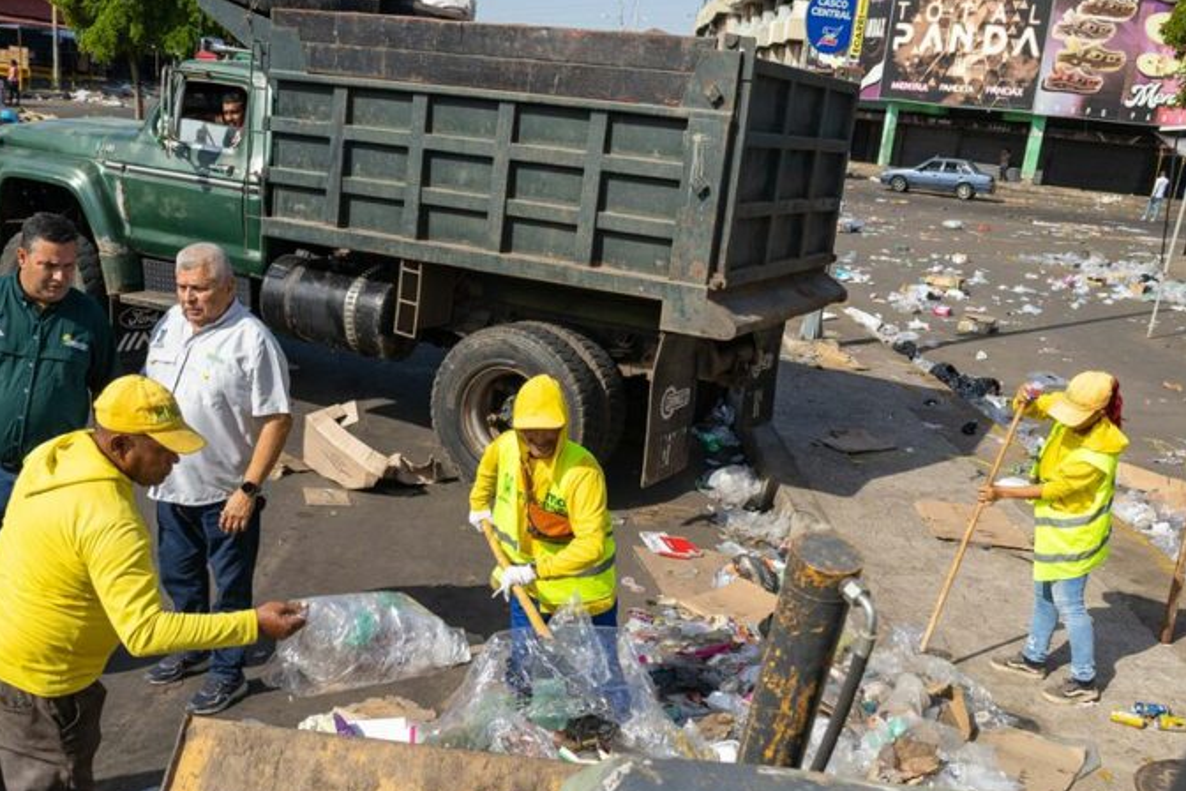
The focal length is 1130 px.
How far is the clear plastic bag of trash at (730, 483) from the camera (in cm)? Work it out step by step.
Edge pixels: (702, 486), (765, 486)
True size ≈ 40.2 cm
Apparent size = 765 - 702 = 63 px
Distance from the camera = focal length · true size / apparent size = 1130 · 40.2 / 63 = 721.0 cm
